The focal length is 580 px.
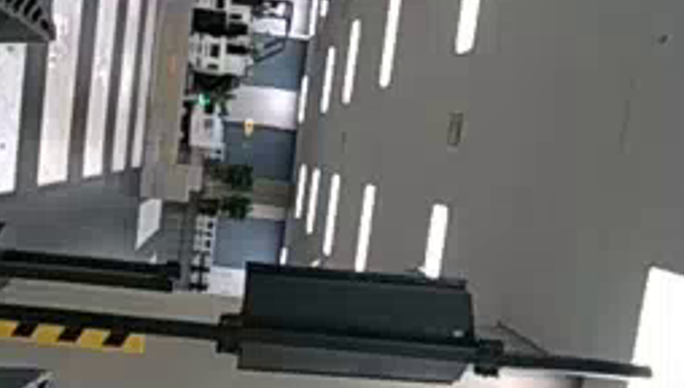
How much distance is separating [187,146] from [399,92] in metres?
4.528

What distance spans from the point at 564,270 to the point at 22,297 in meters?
2.571

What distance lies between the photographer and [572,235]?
293.5cm

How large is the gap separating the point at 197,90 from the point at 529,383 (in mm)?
8341

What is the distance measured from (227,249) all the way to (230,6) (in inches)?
183.71

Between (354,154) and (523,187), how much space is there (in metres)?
4.864

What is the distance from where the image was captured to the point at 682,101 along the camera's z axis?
7.674 ft

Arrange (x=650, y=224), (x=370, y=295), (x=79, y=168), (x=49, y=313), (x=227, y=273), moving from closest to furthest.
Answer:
(x=49, y=313)
(x=370, y=295)
(x=650, y=224)
(x=79, y=168)
(x=227, y=273)

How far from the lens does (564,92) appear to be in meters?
3.188

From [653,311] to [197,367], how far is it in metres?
1.786

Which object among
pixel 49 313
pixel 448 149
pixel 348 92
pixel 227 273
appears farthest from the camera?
pixel 227 273

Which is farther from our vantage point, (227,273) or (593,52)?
(227,273)

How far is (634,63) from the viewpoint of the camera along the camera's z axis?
8.699 feet

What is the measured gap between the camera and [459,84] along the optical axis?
4.735m

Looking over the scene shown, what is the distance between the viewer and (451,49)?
4.974 meters

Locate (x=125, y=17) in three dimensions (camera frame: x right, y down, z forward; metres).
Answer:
(-1.833, -1.495, 4.744)

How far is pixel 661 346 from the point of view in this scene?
2263 mm

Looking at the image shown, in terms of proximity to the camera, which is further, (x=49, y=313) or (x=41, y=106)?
(x=41, y=106)

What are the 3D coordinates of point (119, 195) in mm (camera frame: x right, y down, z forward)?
(-2150, 12, 5408)

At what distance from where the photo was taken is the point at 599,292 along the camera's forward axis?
2.675 metres

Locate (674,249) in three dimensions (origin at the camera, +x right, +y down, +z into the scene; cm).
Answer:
(118.9, 20.2, 227.0)

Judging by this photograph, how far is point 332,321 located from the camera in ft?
5.744

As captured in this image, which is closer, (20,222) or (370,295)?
(370,295)
